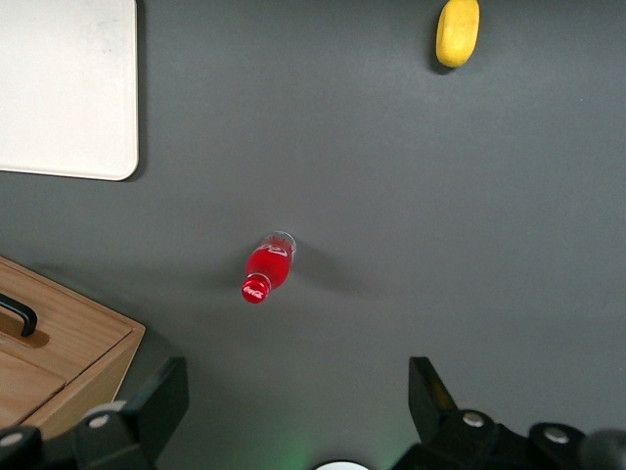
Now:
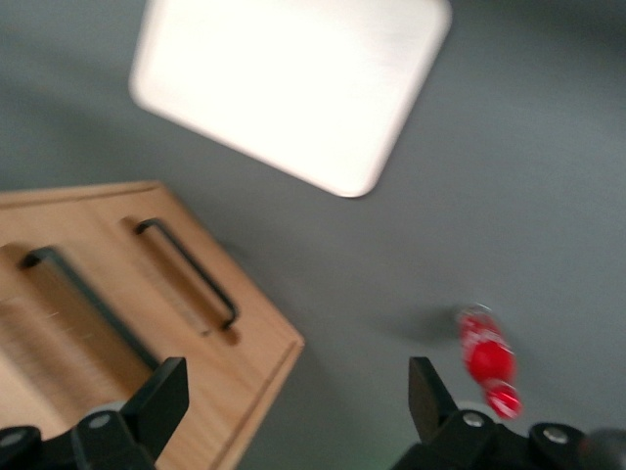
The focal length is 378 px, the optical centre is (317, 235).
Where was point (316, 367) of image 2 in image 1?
[168, 348]
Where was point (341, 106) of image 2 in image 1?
[80, 103]
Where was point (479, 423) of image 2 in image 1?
on the gripper
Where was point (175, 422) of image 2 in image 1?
on the gripper
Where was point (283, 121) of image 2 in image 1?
[36, 136]
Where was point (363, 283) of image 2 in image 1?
[170, 253]
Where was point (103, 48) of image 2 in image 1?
out of view
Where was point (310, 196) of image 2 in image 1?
[90, 193]
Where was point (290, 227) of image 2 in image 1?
[86, 228]
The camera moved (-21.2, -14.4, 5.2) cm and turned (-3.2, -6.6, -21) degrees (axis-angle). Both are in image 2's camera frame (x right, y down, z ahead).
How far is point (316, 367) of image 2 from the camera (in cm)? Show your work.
Match in image 1: (168, 348)
Lens distortion: small
Without the rotation = (168, 348) rotated by (3.2, 6.6, 21) degrees = (192, 272)
Parallax in x = 192 − 316 = -124 px
Pixels from centre = 192 − 317 = -125 px
Depth = (focal length × move right − pixels from centre × move ahead) ÷ parallax = (378 × (-21.2) − (-125) × 5.2) ÷ (-124) = (-8013.6 − (-650)) ÷ (-124) = -7363.6 ÷ (-124) = 59.4 cm
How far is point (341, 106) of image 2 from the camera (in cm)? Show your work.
Match in image 1: (80, 103)
Lens distortion: small
Without the rotation = (80, 103) rotated by (3.2, 6.6, 21) degrees = (194, 20)
Parallax in x = 194 − 341 = -147 px
Pixels from centre = 194 − 317 = -123 px
Depth = (focal length × move right − pixels from centre × move ahead) ÷ parallax = (378 × (-21.2) − (-123) × 5.2) ÷ (-147) = (-8013.6 − (-639.6)) ÷ (-147) = -7374 ÷ (-147) = 50.2 cm
